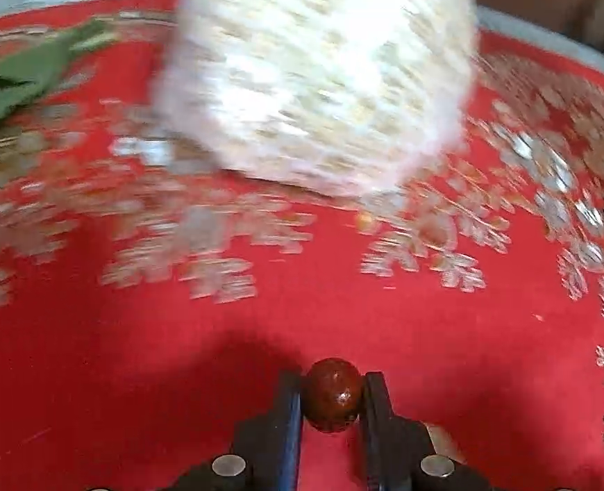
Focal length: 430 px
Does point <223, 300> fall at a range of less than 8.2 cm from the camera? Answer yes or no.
no
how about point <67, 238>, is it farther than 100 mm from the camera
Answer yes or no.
yes
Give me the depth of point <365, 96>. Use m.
0.157 m
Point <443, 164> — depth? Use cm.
22.4 cm
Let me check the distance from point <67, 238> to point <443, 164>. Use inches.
7.6 in
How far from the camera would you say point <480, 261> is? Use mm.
194 mm
